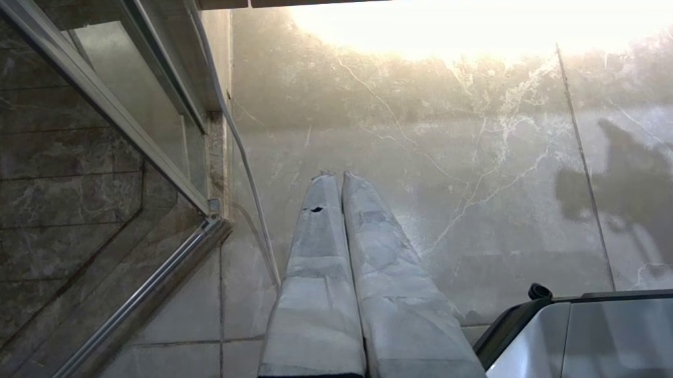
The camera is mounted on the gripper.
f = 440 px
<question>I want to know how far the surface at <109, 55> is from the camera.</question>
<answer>0.242 meters</answer>
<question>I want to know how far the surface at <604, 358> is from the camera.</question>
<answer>0.291 meters</answer>
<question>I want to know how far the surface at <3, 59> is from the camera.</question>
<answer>0.503 meters</answer>
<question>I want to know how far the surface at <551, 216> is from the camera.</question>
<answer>0.523 meters</answer>
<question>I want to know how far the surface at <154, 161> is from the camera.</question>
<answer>0.283 meters</answer>
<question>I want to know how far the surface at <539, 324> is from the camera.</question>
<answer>0.299 meters</answer>
